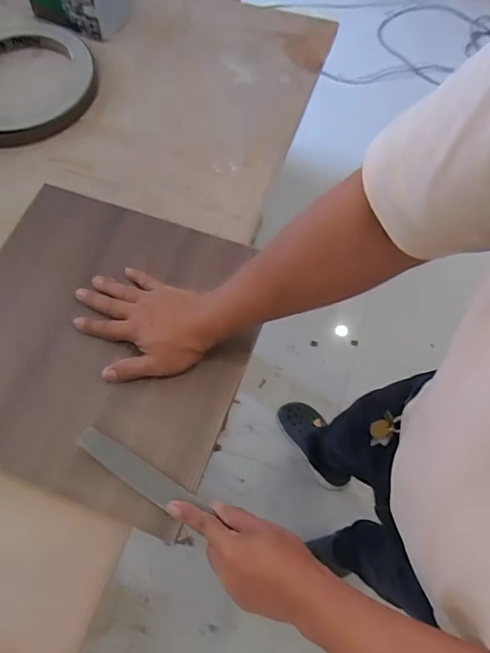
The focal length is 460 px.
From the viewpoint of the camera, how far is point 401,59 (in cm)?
196.1

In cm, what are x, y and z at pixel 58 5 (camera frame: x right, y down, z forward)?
(-30.6, -51.3, 78.6)

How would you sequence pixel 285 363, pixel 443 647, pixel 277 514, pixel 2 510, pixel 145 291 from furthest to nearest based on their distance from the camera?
pixel 285 363, pixel 277 514, pixel 145 291, pixel 2 510, pixel 443 647

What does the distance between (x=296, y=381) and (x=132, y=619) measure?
0.765 metres

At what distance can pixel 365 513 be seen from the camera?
46.53 inches

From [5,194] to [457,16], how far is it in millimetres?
2090

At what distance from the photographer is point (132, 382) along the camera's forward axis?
50.3 cm

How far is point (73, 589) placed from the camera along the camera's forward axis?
16.54 inches

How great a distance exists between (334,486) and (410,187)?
1.045 metres

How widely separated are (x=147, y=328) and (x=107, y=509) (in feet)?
0.640

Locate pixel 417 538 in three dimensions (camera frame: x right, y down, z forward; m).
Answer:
(0.144, 0.180, 0.383)

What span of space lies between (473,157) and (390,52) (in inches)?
79.03

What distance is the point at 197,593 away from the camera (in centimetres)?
108.7

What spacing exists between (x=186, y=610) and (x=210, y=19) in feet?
3.993

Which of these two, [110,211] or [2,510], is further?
[110,211]

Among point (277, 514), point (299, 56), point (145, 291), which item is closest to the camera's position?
point (145, 291)

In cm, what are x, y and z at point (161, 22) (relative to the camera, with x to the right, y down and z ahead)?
(-13.7, -47.5, 78.0)

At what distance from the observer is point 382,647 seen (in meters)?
0.322

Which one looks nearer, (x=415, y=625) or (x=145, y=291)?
(x=415, y=625)

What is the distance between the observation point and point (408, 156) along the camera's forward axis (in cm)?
31.9

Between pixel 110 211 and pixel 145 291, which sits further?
pixel 110 211

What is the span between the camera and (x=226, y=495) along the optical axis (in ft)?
3.890

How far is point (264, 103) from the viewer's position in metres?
0.751
